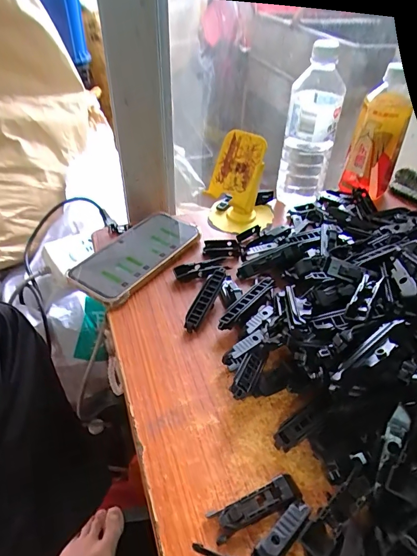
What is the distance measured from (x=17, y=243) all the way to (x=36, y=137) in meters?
0.186

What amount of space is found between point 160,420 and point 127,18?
408 millimetres

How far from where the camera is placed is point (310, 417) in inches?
12.24

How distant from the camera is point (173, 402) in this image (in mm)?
336

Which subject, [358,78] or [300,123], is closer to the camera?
[300,123]

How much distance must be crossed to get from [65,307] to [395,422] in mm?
479

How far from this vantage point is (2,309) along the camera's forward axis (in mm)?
390

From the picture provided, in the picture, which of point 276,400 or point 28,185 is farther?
point 28,185

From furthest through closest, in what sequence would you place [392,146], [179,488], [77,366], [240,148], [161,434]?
[77,366] > [392,146] > [240,148] > [161,434] > [179,488]

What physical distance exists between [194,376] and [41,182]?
485mm

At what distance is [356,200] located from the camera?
0.570 metres

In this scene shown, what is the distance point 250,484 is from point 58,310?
1.333 ft

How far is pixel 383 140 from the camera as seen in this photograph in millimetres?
557

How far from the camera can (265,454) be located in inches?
12.05

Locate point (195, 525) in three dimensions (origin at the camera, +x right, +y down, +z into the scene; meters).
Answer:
(-0.009, 0.171, 0.267)

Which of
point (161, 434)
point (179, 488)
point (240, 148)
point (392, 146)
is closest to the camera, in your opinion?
point (179, 488)

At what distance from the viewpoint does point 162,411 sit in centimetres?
32.9

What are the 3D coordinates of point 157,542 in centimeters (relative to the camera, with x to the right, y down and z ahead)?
(-3.4, 17.5, 25.8)

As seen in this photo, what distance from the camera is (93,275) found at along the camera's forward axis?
442mm

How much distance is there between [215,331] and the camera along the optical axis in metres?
0.407

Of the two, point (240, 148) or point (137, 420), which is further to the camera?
point (240, 148)

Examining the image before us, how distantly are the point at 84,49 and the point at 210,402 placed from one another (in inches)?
72.70

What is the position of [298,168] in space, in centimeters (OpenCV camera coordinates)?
(12.7, -15.4, 54.8)
